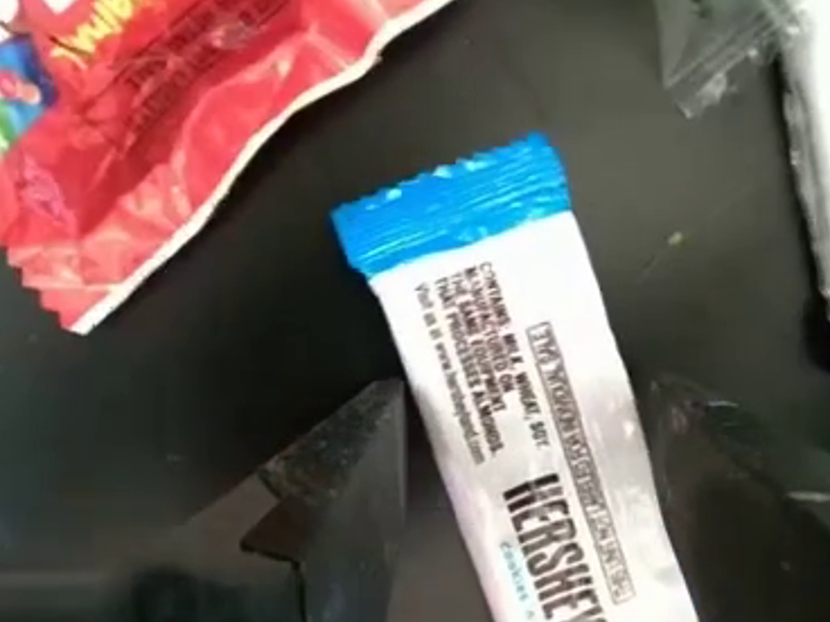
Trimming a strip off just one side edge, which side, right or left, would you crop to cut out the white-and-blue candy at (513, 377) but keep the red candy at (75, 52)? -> right
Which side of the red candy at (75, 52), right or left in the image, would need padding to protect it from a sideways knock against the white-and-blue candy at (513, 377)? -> right
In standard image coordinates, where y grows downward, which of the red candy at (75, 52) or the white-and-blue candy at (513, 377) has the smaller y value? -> the red candy
